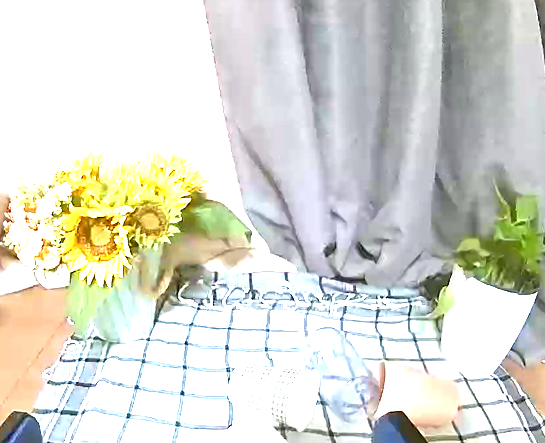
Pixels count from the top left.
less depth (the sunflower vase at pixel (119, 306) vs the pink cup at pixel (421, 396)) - The pink cup.
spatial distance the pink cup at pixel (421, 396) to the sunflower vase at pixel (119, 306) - 414 mm.
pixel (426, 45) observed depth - 511 mm.
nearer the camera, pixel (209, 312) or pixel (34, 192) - Pixel (34, 192).
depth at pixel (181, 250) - 686 mm.
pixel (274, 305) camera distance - 673 mm.
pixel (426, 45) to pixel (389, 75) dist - 98 mm.
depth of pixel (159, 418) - 414 mm.
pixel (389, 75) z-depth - 599 mm.
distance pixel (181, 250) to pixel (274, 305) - 186 mm.
